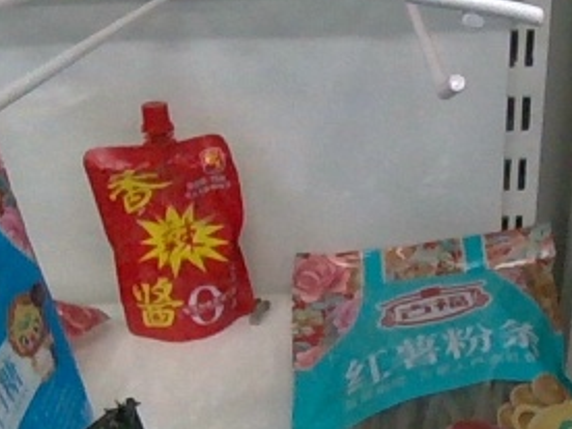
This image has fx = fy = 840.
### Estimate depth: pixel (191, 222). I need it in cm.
59.3 cm

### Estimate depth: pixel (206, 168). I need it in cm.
57.7 cm

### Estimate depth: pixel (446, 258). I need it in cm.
62.3 cm

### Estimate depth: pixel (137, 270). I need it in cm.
60.3 cm

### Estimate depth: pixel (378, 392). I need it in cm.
49.2 cm

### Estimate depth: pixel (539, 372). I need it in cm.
47.0 cm

